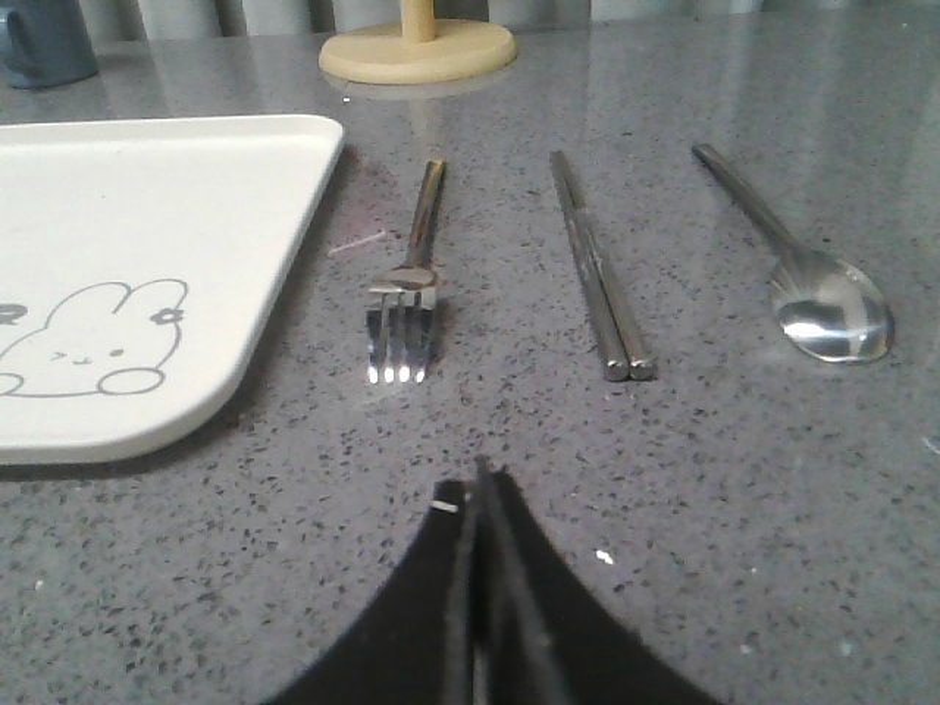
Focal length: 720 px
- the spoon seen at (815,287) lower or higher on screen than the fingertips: higher
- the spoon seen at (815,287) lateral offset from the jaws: 12 centimetres right
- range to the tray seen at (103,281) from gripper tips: 23 centimetres
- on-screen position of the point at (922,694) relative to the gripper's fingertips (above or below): below
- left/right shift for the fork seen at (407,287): 2 centimetres left
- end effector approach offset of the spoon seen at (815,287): 15 centimetres
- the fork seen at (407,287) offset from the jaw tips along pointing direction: 12 centimetres
